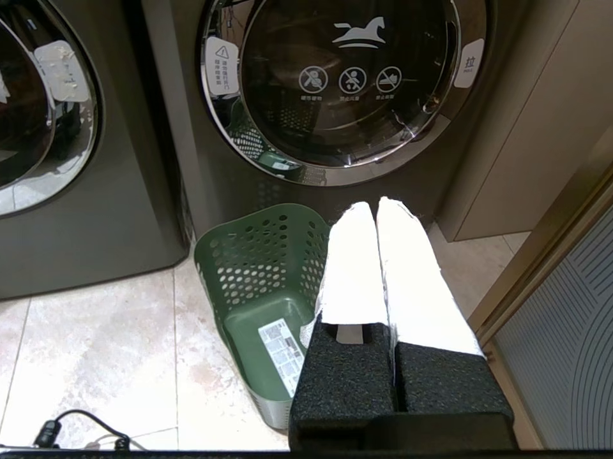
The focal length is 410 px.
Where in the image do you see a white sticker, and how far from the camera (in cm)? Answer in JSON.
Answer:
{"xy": [281, 348], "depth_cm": 98.9}

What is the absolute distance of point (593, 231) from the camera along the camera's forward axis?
60.0 centimetres

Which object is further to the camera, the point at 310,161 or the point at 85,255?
the point at 85,255

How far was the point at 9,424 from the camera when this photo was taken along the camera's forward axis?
867 millimetres

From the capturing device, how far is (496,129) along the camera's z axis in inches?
35.53

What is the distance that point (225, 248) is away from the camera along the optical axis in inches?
34.39

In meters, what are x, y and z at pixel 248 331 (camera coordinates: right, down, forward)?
(-0.144, 0.248, 1.016)

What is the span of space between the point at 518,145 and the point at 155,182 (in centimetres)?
81.5

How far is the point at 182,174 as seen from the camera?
88.7cm

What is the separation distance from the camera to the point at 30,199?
823mm

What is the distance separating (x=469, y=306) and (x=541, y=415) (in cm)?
31.7

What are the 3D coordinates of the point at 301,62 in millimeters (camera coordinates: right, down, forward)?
(-10, -289, 709)

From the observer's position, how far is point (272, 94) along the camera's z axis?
0.744 meters

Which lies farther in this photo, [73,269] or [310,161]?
[73,269]

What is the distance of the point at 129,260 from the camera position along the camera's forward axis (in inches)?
40.95

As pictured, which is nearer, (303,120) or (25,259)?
(303,120)

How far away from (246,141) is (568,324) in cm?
68.6

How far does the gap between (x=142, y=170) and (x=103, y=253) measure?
0.266m
